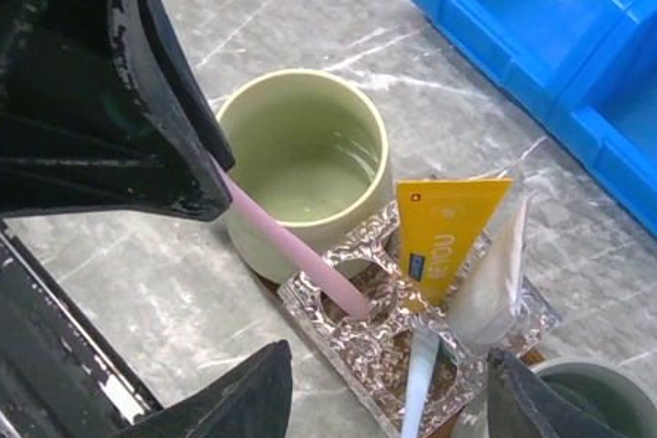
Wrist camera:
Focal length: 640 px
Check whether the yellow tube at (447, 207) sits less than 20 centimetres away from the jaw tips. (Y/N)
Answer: Y.
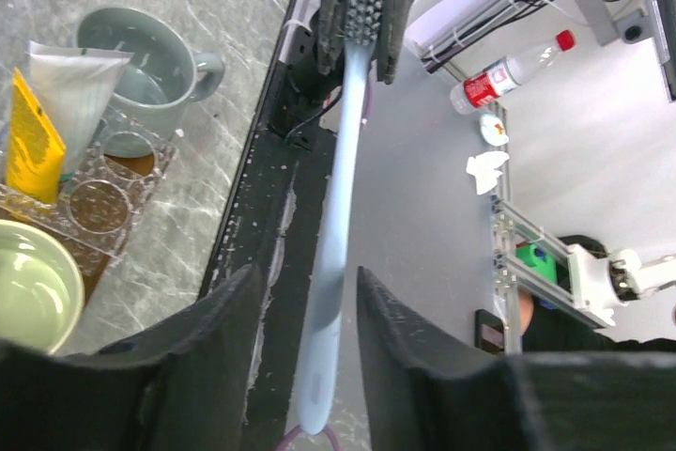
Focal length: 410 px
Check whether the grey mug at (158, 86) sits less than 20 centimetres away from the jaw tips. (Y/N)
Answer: N.
